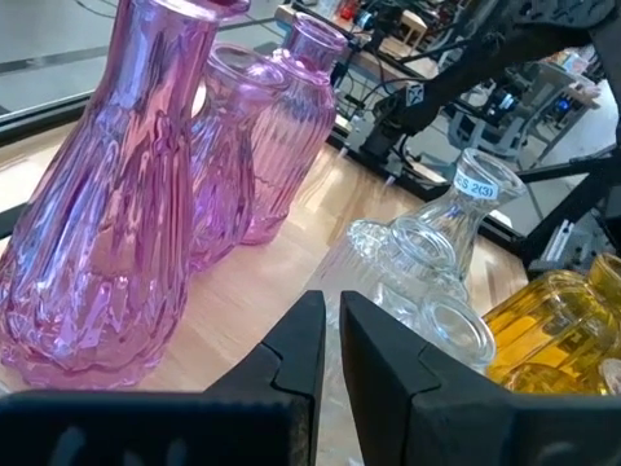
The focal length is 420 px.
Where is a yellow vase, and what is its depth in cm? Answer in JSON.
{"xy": [563, 325], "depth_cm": 19.5}
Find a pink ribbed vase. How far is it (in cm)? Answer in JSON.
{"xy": [247, 82], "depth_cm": 17.3}
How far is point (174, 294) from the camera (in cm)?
15.5
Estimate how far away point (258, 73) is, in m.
0.177
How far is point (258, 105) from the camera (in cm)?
18.0
